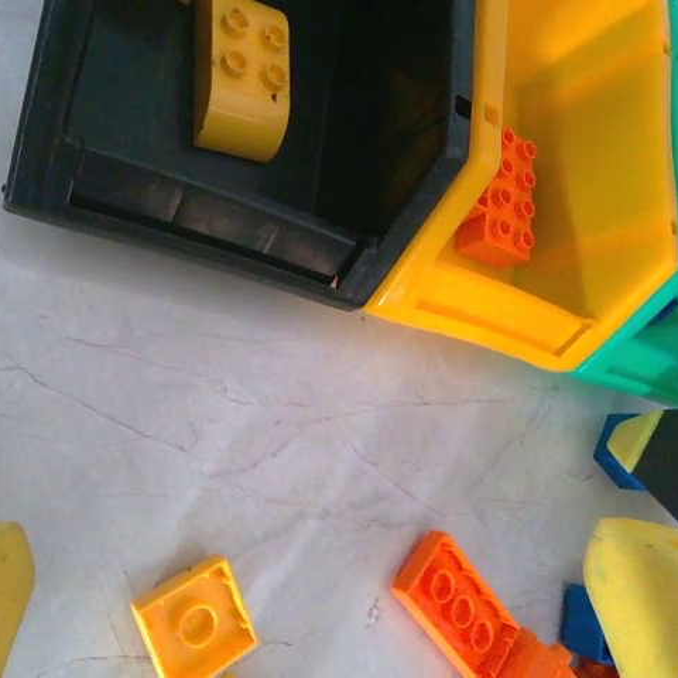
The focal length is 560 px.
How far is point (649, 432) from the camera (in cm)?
26.7
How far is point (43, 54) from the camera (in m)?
0.127
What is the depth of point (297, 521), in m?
0.212
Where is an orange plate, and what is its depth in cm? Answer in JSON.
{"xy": [459, 608], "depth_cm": 23.7}
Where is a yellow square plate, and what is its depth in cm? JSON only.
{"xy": [195, 615], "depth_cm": 17.6}
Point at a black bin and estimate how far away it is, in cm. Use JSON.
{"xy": [325, 170], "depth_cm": 22.9}
